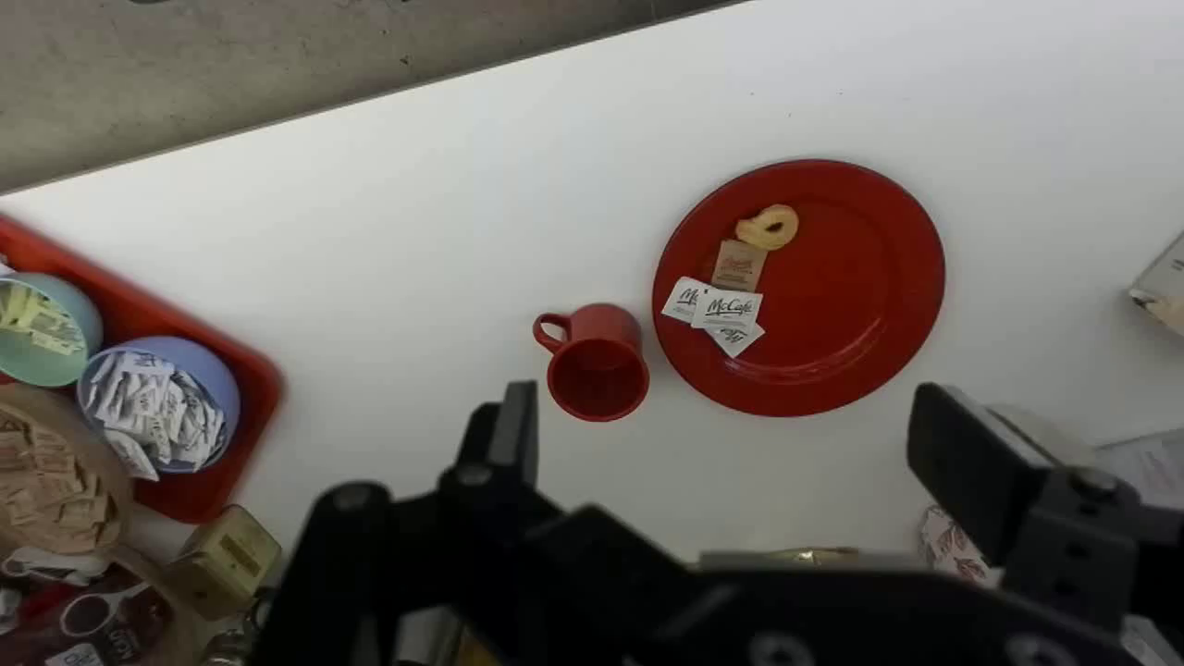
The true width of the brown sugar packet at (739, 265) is 4.2 cm.
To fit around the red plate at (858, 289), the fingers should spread 25.7 cm.
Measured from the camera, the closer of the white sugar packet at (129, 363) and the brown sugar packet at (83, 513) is the white sugar packet.
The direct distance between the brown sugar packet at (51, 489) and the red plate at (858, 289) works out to 87.4 cm.
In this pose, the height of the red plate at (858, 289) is 1.6 cm.
